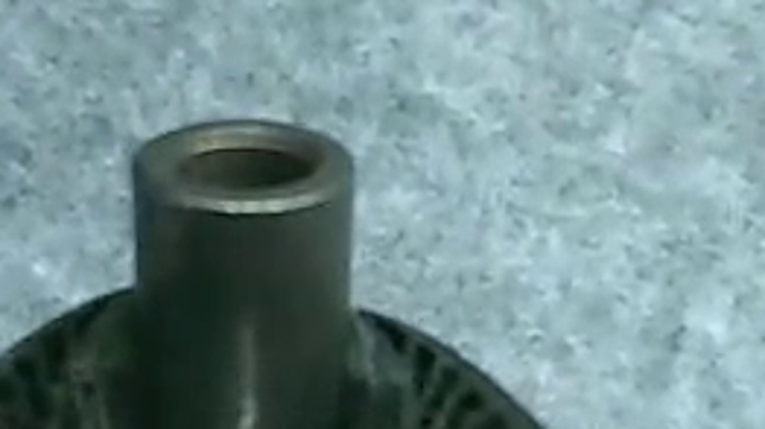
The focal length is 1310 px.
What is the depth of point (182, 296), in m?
0.11
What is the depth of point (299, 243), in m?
0.10
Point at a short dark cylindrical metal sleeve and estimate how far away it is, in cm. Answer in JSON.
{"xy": [240, 202], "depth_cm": 10.2}
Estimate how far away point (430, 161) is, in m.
0.15
